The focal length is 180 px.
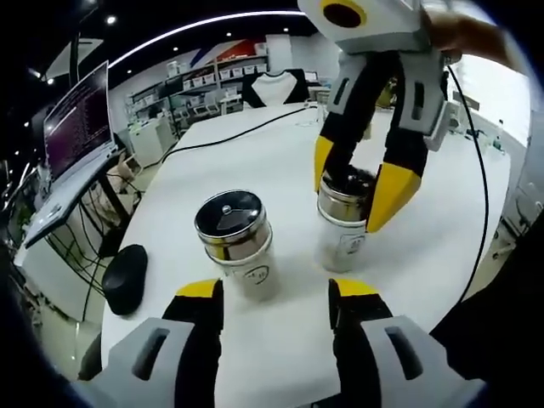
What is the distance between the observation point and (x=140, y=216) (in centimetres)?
25.9

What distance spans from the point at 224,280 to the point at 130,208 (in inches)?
75.89

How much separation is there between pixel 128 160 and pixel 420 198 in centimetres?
218.3

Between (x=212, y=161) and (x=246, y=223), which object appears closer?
(x=246, y=223)

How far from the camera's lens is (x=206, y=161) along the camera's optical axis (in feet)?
1.334

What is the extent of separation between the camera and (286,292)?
145 mm

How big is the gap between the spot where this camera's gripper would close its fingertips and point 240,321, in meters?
0.059

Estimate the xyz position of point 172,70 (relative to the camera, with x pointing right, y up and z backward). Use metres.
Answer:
(-2.813, 3.534, -3.170)

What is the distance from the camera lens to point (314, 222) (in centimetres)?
21.0

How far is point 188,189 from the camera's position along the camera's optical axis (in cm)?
30.6

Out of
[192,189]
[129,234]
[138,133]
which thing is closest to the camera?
[129,234]

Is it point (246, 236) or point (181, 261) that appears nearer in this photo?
point (246, 236)

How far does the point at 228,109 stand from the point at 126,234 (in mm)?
3779

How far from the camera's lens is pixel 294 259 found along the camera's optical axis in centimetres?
17.2

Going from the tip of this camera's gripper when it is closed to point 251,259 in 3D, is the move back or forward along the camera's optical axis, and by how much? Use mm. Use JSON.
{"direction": "back", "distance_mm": 22}

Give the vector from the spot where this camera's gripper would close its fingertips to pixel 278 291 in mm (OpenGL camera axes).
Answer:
(3, -30, -23)

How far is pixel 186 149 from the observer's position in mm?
490

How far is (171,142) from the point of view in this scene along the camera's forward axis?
333.8 centimetres

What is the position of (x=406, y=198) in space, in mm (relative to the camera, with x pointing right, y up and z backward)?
(75, 2, -85)

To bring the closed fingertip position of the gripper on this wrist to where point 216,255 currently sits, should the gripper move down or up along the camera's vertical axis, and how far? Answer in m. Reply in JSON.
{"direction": "up", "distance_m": 0.020}

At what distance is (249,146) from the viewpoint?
1.460 feet

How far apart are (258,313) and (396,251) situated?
153 millimetres

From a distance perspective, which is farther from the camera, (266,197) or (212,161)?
(212,161)

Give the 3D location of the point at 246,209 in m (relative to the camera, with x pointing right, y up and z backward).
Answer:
(-0.018, -0.004, -0.101)

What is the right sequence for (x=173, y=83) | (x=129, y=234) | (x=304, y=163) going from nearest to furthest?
1. (x=129, y=234)
2. (x=304, y=163)
3. (x=173, y=83)

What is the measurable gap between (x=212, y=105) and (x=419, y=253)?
4.541 metres

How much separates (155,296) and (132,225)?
171mm
